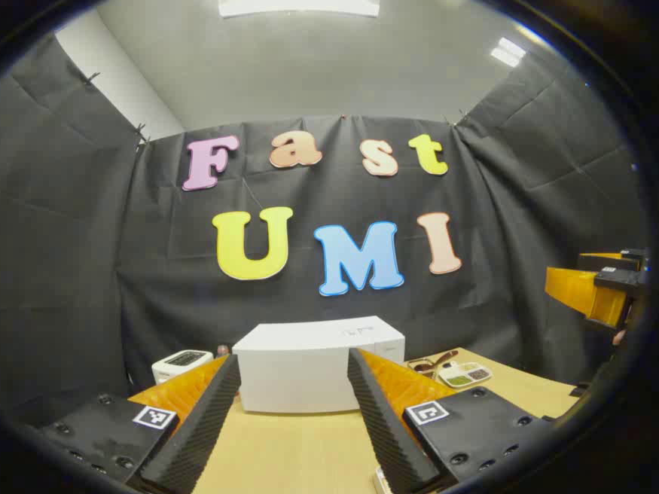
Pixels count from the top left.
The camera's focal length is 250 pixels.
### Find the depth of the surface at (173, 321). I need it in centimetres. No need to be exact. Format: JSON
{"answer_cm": 82}

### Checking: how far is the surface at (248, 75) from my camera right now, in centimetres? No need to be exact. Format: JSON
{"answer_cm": 181}

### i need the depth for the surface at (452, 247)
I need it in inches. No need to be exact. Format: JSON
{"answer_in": 42}

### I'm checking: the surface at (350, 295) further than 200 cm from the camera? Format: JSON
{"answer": false}

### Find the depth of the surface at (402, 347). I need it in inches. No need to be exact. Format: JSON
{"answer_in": 21}

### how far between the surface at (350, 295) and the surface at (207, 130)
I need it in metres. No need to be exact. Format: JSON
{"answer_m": 1.29}

